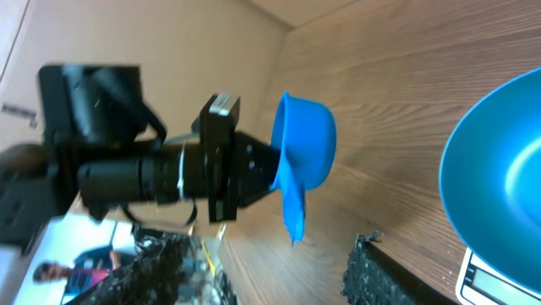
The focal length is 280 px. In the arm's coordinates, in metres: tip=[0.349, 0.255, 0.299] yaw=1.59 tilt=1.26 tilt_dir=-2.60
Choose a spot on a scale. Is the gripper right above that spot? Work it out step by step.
Scale: at (483, 286)
Where the gripper would land: (517, 286)
Offset right in the image ≈ -0.056 m
Offset up in the image ≈ 0.008 m
Image right, in the arm's axes = (cos(yaw), sin(yaw)) = (cos(1.59), sin(1.59)) = (-0.019, 1.000)
Image up, in the arm's axes = (-sin(yaw), cos(yaw)) = (-1.000, -0.019)
Move = offset right × image right + offset up × image up = -0.056 × (-0.019, 1.000) + 0.008 × (-1.000, -0.019) = (-0.007, -0.056) m
New position = tip + move = (0.349, 0.255) + (-0.007, -0.056) = (0.342, 0.199) m
Length of the move = √((-0.007)² + (-0.056)²) = 0.056 m
Lined up (within 0.02 m)? 0.056 ≥ 0.02, so no
